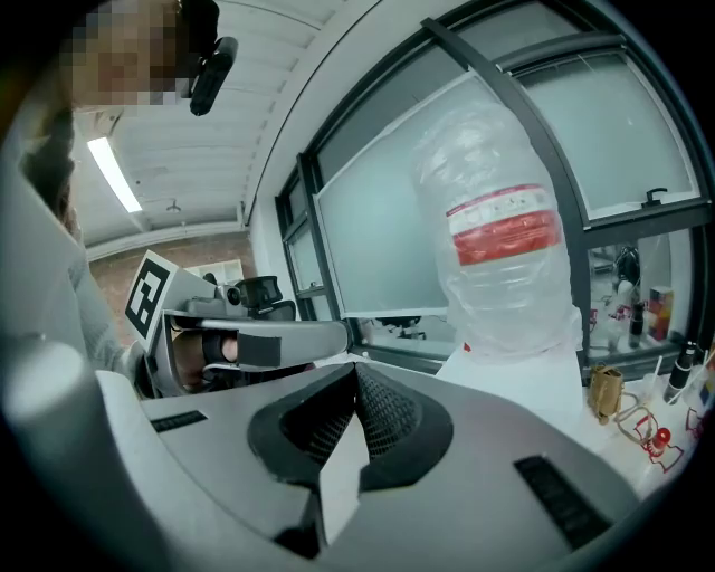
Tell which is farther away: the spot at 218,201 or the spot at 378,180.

The spot at 218,201

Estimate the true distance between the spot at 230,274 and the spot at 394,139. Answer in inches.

120.1 inches

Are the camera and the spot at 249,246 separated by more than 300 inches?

No

